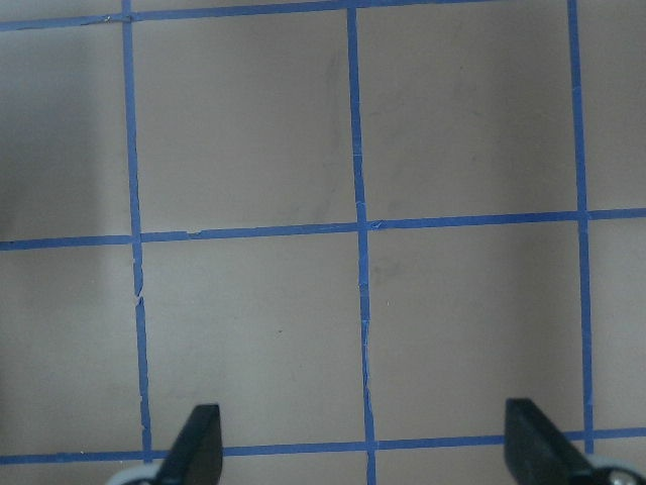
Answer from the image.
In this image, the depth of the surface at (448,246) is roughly 50.1 cm.
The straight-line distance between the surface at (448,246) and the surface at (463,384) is 15.0 cm.
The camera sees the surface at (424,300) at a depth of 50.3 cm.
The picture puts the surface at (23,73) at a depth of 50.0 cm.
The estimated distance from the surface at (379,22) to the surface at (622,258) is 36.0 cm.
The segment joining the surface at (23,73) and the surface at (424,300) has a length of 49.5 cm.
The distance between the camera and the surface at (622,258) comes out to 49.9 cm.
